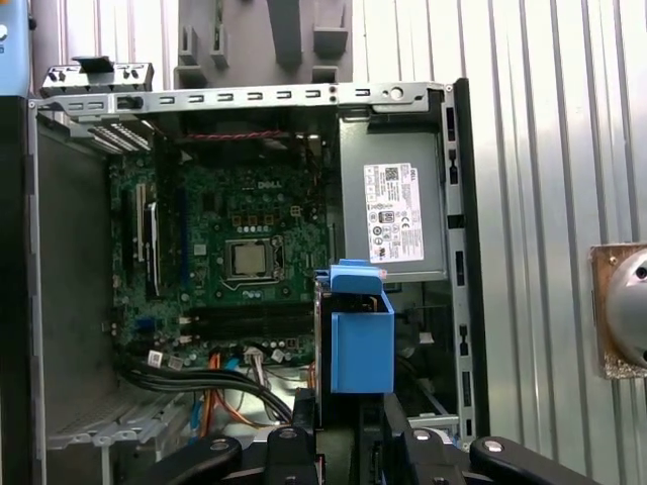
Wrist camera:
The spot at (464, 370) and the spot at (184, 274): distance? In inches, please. Approx. 12.0 in.
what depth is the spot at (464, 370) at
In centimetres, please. Approx. 30.1 cm.
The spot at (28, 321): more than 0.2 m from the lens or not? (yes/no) Yes.
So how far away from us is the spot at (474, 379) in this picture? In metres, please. Approx. 0.300 m.
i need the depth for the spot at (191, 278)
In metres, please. Approx. 0.445 m.
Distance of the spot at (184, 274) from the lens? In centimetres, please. Approx. 44.4 cm.
